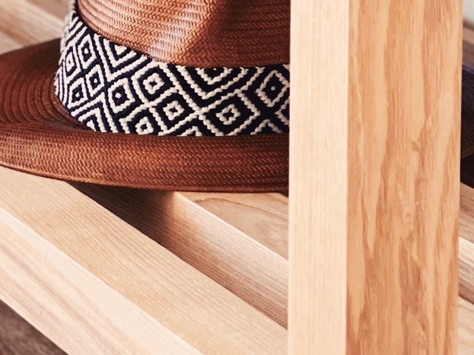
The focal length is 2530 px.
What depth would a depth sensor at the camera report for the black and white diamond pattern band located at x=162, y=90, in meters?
Approx. 1.2 m.

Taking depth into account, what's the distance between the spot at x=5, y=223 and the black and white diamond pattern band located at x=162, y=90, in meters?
Approx. 0.1 m.

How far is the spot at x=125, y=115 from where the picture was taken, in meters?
Approx. 1.3 m.

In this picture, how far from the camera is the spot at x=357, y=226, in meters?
Approx. 1.0 m.

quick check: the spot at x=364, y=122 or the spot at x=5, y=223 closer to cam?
The spot at x=364, y=122.

